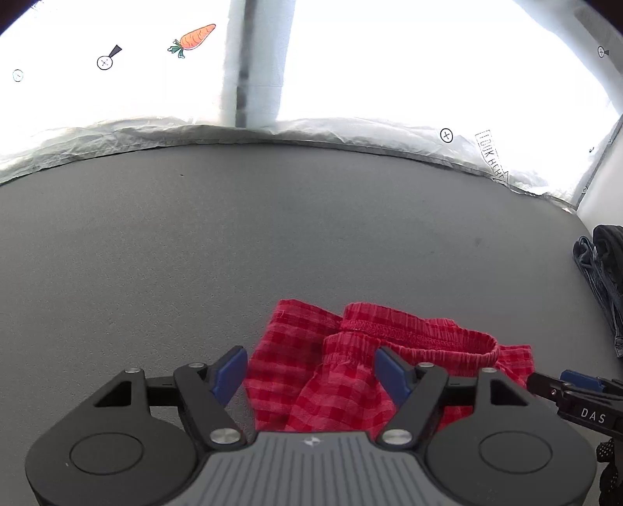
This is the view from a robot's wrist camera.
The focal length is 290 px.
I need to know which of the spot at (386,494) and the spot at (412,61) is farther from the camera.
spot at (412,61)
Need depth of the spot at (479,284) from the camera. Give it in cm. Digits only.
31.3
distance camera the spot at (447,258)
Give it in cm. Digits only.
32.8
